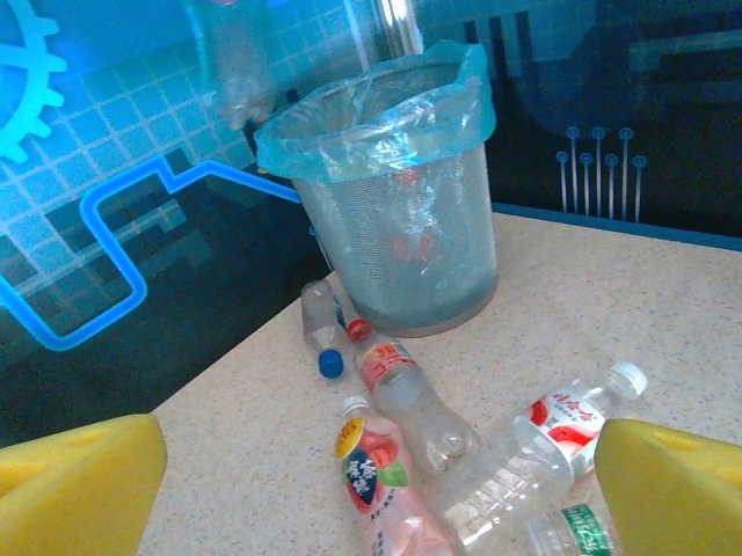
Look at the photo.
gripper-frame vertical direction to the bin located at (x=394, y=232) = down
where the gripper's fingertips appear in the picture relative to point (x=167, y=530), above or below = above
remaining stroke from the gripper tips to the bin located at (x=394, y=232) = 40cm
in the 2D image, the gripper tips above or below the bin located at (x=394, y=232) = below
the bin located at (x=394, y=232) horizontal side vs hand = right
